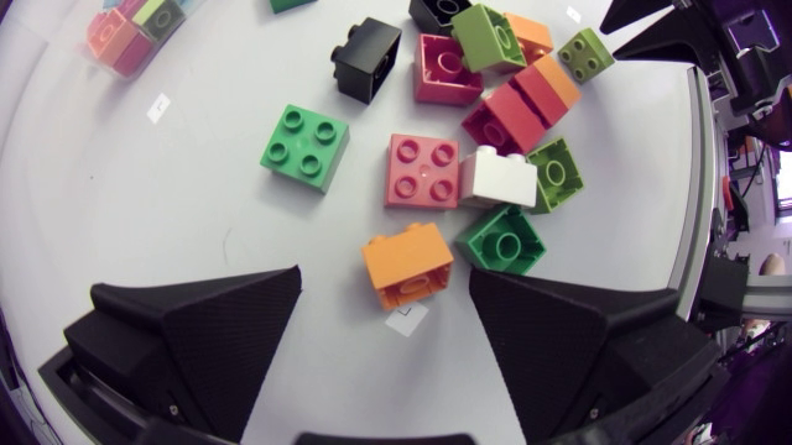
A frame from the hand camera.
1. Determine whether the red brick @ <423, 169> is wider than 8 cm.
no
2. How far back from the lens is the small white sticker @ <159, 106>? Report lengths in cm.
Depth: 13.2 cm.
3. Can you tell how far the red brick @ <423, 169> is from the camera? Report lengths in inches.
4.7 in from the camera.
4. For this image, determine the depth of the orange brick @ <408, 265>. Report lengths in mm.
Roughly 102 mm.
